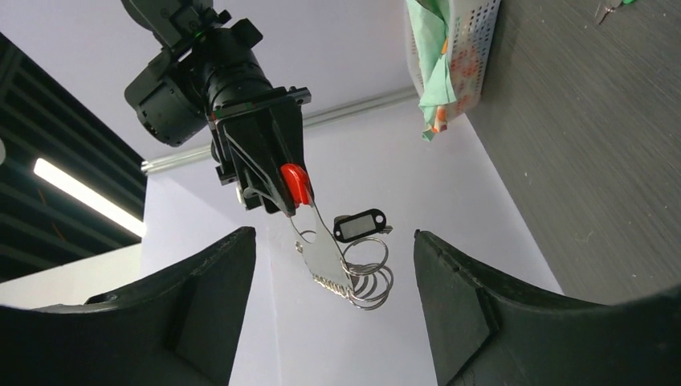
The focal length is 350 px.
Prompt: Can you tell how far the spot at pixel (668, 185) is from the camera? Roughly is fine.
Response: 367 mm

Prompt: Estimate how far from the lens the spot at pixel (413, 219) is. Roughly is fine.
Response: 822 mm

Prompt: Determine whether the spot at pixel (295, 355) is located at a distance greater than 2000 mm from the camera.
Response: No

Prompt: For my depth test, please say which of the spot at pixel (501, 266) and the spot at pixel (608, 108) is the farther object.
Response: The spot at pixel (501, 266)

